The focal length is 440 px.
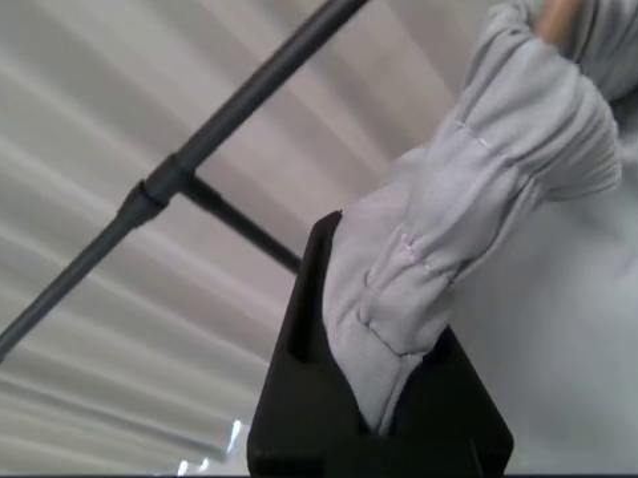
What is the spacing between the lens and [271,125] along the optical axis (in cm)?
110.4

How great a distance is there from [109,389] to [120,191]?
843 millimetres

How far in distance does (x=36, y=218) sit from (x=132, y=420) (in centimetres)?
91.3

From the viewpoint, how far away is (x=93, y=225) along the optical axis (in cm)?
106.7

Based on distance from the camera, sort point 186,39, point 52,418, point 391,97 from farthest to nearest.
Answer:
1. point 52,418
2. point 391,97
3. point 186,39

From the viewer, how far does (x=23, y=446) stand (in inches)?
61.73

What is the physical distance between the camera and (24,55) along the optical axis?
2.705ft

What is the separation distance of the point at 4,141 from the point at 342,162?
0.80 m

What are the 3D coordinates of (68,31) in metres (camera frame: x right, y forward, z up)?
(-0.489, 0.823, 0.406)

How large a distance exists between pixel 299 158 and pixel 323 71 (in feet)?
0.81

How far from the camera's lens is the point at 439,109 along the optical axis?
3.791 feet

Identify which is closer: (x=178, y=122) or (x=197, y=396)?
(x=178, y=122)

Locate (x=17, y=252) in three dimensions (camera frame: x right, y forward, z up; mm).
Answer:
(-768, 1071, -36)

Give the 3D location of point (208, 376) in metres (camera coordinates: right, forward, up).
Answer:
(-0.414, 1.587, -0.516)

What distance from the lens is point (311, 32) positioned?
368 millimetres

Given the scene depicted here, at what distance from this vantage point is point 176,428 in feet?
5.47

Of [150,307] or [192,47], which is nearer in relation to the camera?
[192,47]

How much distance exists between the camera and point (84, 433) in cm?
159.3

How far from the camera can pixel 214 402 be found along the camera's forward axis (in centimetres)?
168.3

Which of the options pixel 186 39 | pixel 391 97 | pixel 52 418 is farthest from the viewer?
pixel 52 418

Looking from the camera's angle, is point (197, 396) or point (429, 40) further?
point (197, 396)

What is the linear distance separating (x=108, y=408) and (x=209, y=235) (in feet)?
2.67

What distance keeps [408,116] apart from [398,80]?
0.11m
